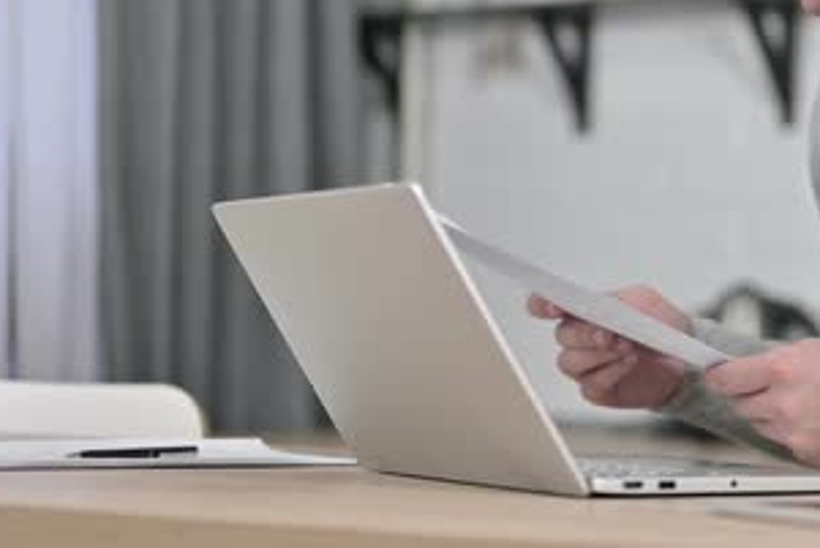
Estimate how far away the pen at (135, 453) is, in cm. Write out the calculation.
Edge pixels: (73, 455), (199, 450)
True size across the line of sight ≈ 9.2 cm
Size in the image = √((199 − 73)² + (455 − 450)²) = 126 px
Focal length ≈ 2040 px
Distance from the camera = focal length × true size / size in the image = 2040 × 9.2 / 126 = 149.0 cm
